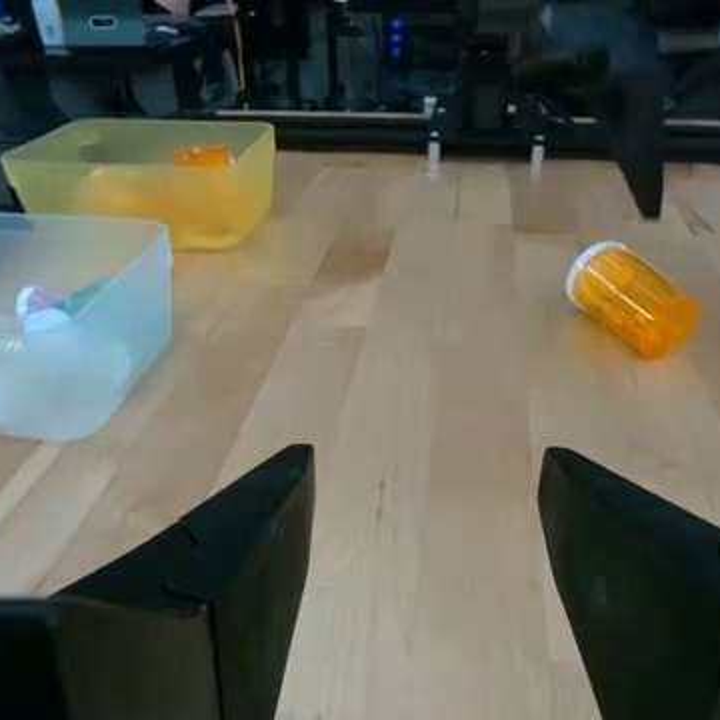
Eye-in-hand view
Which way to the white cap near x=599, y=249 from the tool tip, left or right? right
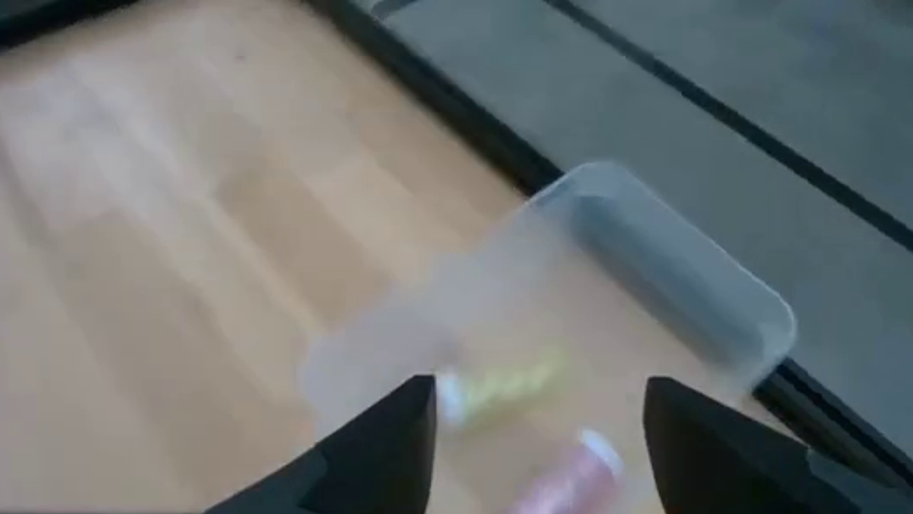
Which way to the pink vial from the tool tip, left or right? right
